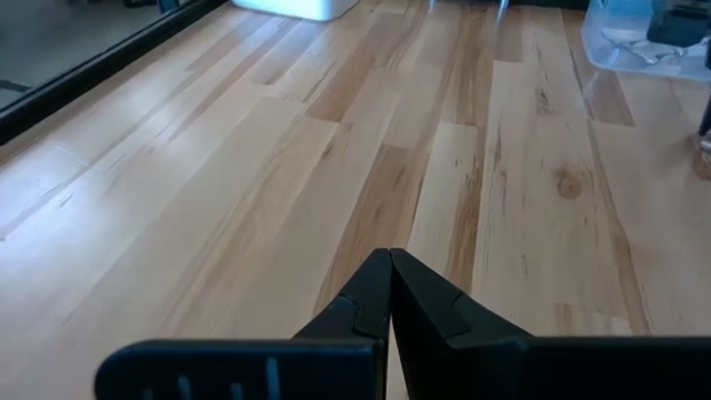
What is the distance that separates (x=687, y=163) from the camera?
0.297 meters

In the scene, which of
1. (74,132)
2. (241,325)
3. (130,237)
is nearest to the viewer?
(241,325)

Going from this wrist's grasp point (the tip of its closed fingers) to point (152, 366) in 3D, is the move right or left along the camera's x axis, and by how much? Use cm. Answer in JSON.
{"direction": "left", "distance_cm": 3.0}

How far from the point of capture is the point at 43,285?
22.3 cm

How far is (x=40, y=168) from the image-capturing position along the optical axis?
298mm

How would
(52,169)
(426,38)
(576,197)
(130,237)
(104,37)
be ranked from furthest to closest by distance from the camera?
1. (104,37)
2. (426,38)
3. (52,169)
4. (576,197)
5. (130,237)

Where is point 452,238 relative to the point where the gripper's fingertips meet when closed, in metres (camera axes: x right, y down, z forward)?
(0.055, 0.005, 0.136)

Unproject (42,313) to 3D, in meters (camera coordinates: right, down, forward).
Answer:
(-0.186, 0.065, 0.210)

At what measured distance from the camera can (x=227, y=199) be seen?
0.273 meters

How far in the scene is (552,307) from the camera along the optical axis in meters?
0.211

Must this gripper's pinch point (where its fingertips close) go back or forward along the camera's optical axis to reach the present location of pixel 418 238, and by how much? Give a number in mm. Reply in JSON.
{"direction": "forward", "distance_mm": 136}

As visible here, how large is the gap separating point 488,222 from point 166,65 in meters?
0.400

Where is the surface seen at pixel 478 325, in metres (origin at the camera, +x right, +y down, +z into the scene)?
(0.020, 0.021, 0.061)

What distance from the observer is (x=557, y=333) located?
20.0cm

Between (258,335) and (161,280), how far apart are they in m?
0.076

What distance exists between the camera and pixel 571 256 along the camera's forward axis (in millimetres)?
235

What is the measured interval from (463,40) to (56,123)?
0.462 metres

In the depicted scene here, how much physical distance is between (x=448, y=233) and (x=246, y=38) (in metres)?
0.387

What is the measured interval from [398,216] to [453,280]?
0.201ft

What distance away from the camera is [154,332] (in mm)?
202

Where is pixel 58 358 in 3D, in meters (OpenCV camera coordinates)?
(-0.162, 0.084, 0.192)

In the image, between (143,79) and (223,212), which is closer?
(223,212)

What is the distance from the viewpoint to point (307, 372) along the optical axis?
0.114 ft

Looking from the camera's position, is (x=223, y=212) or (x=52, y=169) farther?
(x=52, y=169)

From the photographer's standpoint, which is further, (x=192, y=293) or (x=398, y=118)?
(x=398, y=118)

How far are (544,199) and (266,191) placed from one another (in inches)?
8.36

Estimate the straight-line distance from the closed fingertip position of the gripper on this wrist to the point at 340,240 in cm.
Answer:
13.8
